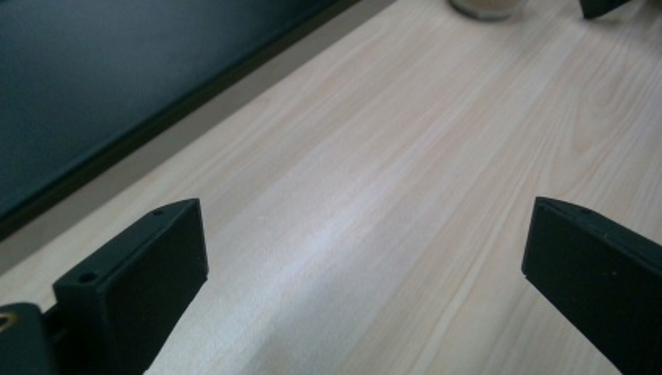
Between the surface at (320, 355) and the surface at (578, 194), the distance is 16 cm.
By my estimate, the surface at (238, 349) is 14 cm from the camera.
Relative to the camera, the surface at (280, 350) sits at a depth of 14 cm.
In camera coordinates, the surface at (320, 355) has a depth of 14 cm.
The estimated depth of the surface at (578, 194) from the camera is 19 cm.
